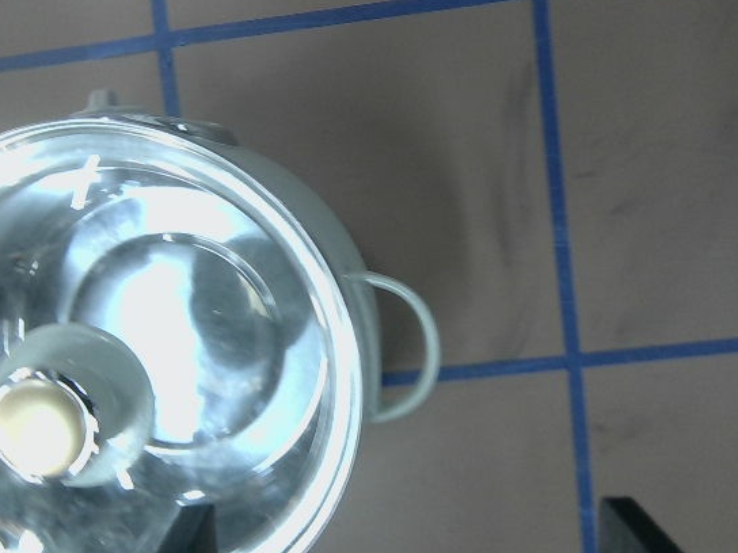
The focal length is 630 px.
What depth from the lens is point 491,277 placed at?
410 mm

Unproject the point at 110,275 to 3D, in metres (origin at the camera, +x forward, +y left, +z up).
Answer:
(0.373, 0.155, 0.000)

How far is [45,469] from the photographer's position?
0.769ft

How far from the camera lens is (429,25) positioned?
396 mm

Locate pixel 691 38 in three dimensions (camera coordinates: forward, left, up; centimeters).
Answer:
(39.0, -19.9, 14.7)

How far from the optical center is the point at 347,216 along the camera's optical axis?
0.410 metres

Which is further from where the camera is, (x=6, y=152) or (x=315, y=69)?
(x=315, y=69)

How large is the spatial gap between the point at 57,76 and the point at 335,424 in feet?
0.984

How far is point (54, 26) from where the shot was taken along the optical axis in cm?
40.6

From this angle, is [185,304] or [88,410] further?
[185,304]

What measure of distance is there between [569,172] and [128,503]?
1.098 ft

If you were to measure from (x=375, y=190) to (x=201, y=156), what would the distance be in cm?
14.8

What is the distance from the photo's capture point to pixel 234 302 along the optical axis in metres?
0.377

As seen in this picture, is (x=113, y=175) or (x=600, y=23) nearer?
(x=113, y=175)

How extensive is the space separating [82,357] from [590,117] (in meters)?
0.323

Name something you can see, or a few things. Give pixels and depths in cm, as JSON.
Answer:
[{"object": "lid", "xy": [217, 297], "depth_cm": 37.6}]

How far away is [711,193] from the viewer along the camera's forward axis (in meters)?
0.398

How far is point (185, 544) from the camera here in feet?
0.404
